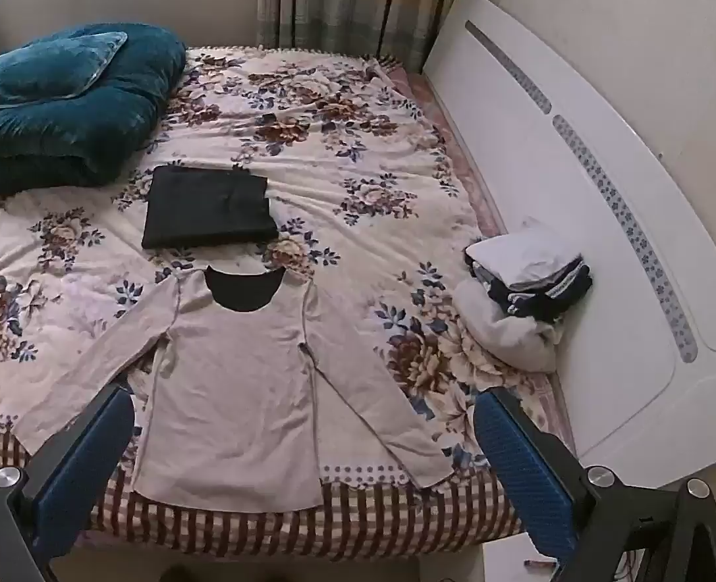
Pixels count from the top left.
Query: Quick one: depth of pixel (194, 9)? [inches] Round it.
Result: 45 inches
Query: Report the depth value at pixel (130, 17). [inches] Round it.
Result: 43 inches
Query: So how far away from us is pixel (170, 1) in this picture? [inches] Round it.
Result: 43 inches
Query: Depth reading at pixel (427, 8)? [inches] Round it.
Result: 45 inches
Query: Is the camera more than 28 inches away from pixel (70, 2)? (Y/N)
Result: Y
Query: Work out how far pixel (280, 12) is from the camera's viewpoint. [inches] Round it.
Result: 48 inches
